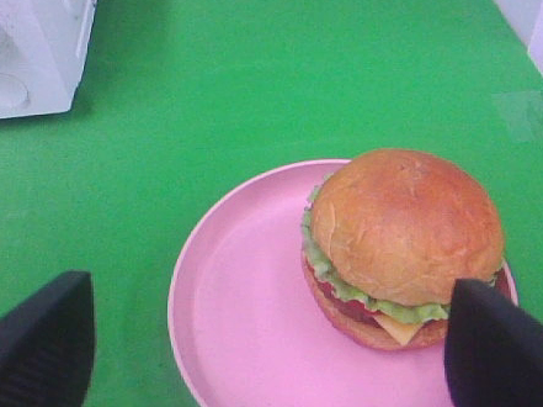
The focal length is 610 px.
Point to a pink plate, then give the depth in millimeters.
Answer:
(244,358), 377 millimeters

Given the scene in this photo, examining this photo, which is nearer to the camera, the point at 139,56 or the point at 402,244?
the point at 402,244

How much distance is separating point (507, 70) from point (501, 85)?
0.02m

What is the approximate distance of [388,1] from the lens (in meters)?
0.59

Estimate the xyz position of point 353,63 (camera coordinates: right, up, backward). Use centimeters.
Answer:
(7.3, 12.4, -54.0)

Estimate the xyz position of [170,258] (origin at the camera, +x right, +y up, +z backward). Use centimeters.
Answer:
(-7.1, -3.8, -43.6)

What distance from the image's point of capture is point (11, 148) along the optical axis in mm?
520

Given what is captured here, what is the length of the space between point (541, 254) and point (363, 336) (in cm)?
14.1

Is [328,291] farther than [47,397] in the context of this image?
Yes

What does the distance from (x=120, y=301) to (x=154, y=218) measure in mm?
67

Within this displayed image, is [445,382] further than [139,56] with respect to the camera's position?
No

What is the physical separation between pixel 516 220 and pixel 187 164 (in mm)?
246

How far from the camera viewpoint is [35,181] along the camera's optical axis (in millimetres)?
495

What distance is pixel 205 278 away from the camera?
15.98 inches

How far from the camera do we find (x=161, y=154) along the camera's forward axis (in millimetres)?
497

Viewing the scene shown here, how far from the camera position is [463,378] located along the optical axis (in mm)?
121

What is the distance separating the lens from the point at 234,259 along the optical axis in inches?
16.48

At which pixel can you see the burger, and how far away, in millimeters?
(404,242), 311 millimeters

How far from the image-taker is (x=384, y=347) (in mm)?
355
